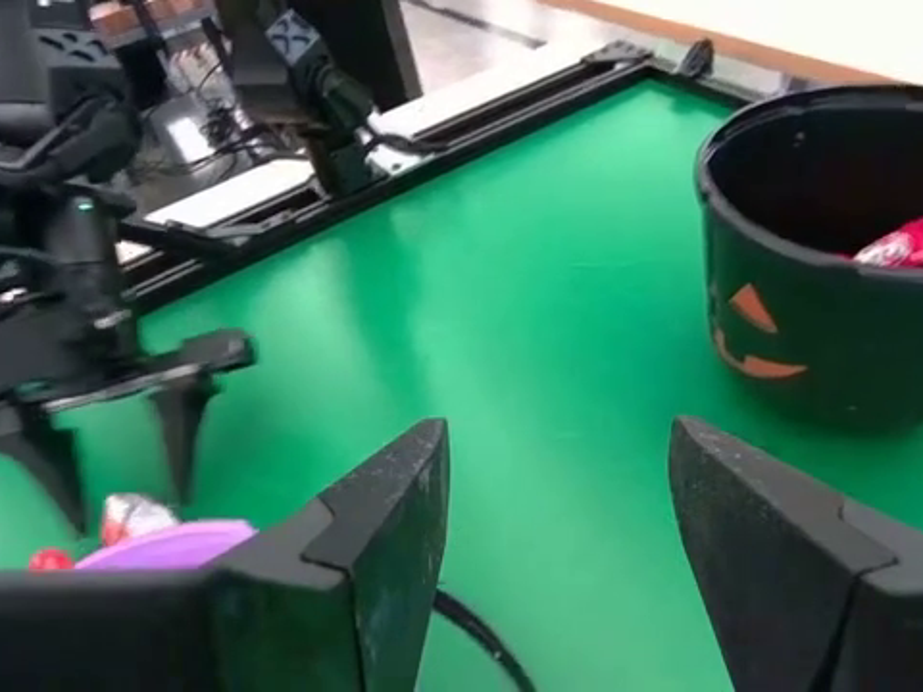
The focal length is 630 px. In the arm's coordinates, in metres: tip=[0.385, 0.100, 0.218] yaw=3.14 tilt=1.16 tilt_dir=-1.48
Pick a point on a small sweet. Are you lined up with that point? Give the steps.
Small sweet: pixel (918, 247)
Going straight down, the gripper lands: below the image
Gap right in the image ≈ 0.202 m
Gap up in the image ≈ 0.234 m
Image right, in the arm's axes = (cos(yaw), sin(yaw)) = (cos(3.14), sin(3.14)) = (-1.000, 0.002)
Image up, in the arm's axes = (-sin(yaw), cos(yaw)) = (-0.002, -1.000)
Move = gap right * image right + gap up * image up = 0.202 * (-1.000, 0.002) + 0.234 * (-0.002, -1.000) = (-0.202, -0.234) m
Target = tip + move = (0.385, 0.100) + (-0.202, -0.234) = (0.183, -0.134) m
Distance to move = sqrt((-0.202)^2 + (-0.234)^2) = 0.309 m
Lined up (within 0.02 m)? 0.309 >= 0.02, so no
